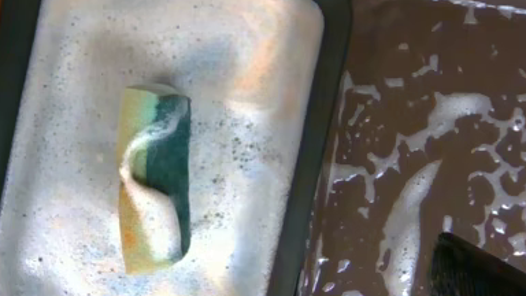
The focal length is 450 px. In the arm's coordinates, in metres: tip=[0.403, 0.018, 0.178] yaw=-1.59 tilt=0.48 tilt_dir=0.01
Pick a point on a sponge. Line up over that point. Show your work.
Sponge: pixel (155, 108)
Where the gripper would land: (215, 165)
Error right in the picture ≈ -0.031 m
Error up in the picture ≈ 0.034 m
Picture right, in the arm's axes = (cos(yaw), sin(yaw)) = (cos(-1.59), sin(-1.59)) = (-0.019, -1.000)
Picture up, in the arm's axes = (-sin(yaw), cos(yaw)) = (1.000, -0.019)
Move = error right × picture right + error up × picture up = -0.031 × (-0.019, -1.000) + 0.034 × (1.000, -0.019) = (0.035, 0.030) m
Goal = tip + move = (0.403, 0.018) + (0.035, 0.030) = (0.438, 0.048) m
Length of the move = √(0.035² + 0.030²) = 0.046 m
Lined up before the move (within 0.02 m)? 0.046 ≥ 0.02, so no
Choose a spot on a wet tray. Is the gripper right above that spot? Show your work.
Wet tray: pixel (137, 8)
Where the gripper would land: (215, 165)
Error right in the picture ≈ -0.049 m
Error up in the picture ≈ 0.096 m
Picture right, in the arm's axes = (cos(yaw), sin(yaw)) = (cos(-1.59), sin(-1.59)) = (-0.019, -1.000)
Picture up, in the arm's axes = (-sin(yaw), cos(yaw)) = (1.000, -0.019)
Move = error right × picture right + error up × picture up = -0.049 × (-0.019, -1.000) + 0.096 × (1.000, -0.019) = (0.097, 0.047) m
Goal = tip + move = (0.403, 0.018) + (0.097, 0.047) = (0.500, 0.065) m
Length of the move = √(0.097² + 0.047²) = 0.108 m
Lined up (within 0.02 m)? 0.108 ≥ 0.02, so no
